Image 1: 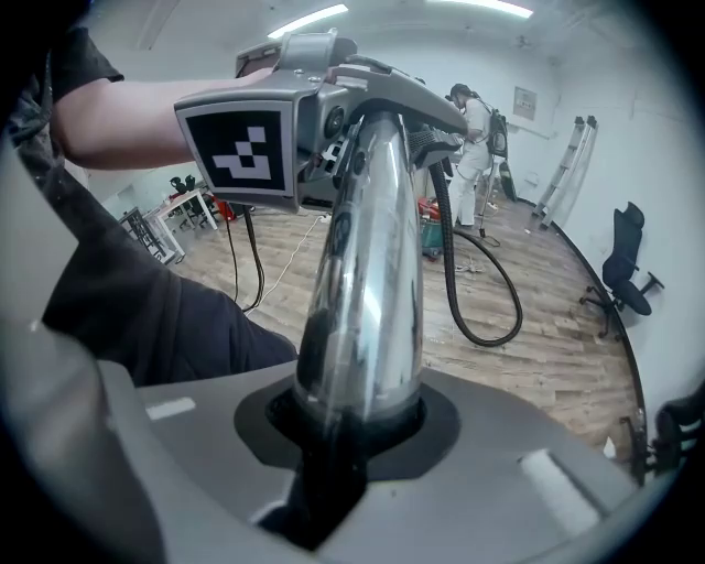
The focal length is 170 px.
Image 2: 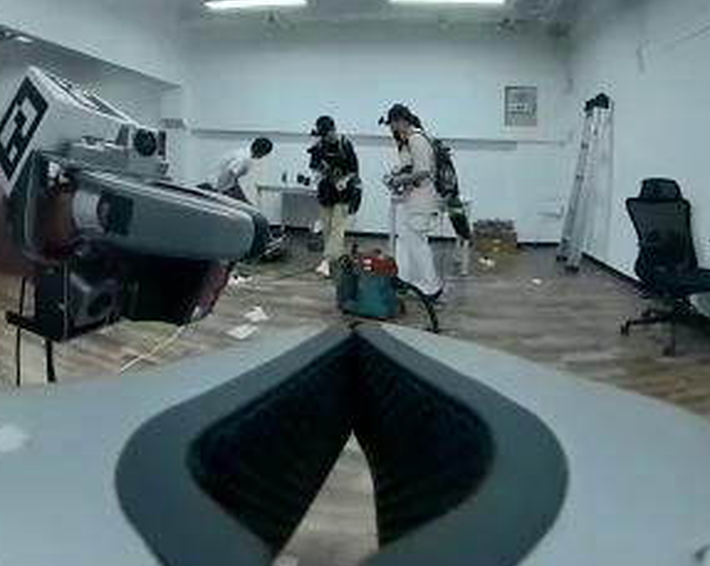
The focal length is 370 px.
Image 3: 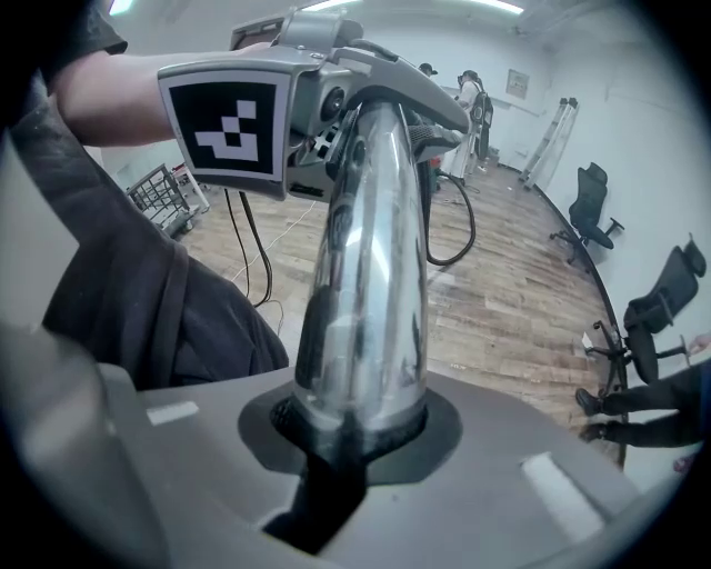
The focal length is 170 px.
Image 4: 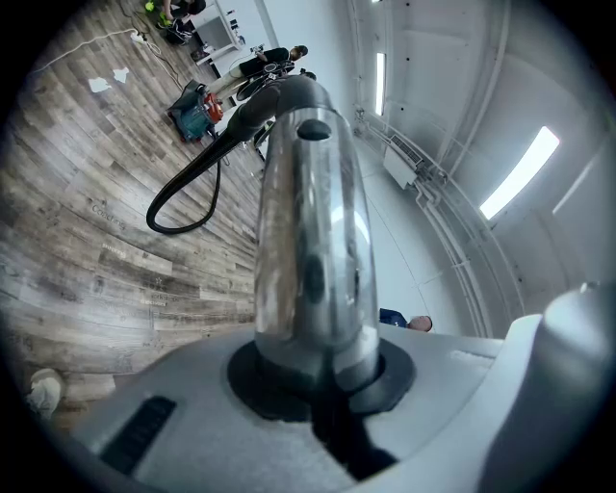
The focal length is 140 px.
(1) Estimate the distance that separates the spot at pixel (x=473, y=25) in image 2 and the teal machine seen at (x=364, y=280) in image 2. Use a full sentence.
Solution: distance from the spot at pixel (x=473, y=25) in image 2 to the teal machine seen at (x=364, y=280) in image 2 is roughly 3.88m
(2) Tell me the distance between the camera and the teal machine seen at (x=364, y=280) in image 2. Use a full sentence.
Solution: The teal machine seen at (x=364, y=280) in image 2 has a depth from the camera of 2.61m.
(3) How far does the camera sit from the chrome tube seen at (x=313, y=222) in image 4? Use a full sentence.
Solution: The chrome tube seen at (x=313, y=222) in image 4 appears at a camera distance of 0.06m.
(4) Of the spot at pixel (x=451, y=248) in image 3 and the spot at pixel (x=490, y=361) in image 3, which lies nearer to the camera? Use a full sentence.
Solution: Of the spot at pixel (x=451, y=248) in image 3 and the spot at pixel (x=490, y=361) in image 3, the lower depth value goes to the spot at pixel (x=490, y=361) in image 3.
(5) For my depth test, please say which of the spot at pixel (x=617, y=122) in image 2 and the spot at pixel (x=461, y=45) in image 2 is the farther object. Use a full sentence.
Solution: Between the spot at pixel (x=617, y=122) in image 2 and the spot at pixel (x=461, y=45) in image 2, the more distant from the lens is the spot at pixel (x=461, y=45) in image 2.
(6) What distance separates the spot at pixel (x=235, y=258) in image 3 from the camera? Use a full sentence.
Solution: Relative to the camera, the spot at pixel (x=235, y=258) in image 3 sits at a depth of 1.30m.
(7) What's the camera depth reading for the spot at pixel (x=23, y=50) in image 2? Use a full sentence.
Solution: The spot at pixel (x=23, y=50) in image 2 sits 3.13m from the camera.
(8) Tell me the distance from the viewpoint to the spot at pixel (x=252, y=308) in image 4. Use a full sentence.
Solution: The distance from the camera to the spot at pixel (x=252, y=308) in image 4 is 1.34m.
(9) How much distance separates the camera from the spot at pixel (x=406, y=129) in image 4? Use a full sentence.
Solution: Measured from the camera, the spot at pixel (x=406, y=129) in image 4 is 2.29m away.
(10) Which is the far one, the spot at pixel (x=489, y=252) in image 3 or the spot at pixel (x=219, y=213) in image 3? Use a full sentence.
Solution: Between the spot at pixel (x=489, y=252) in image 3 and the spot at pixel (x=219, y=213) in image 3, the object deeper in the scene is the spot at pixel (x=219, y=213) in image 3.
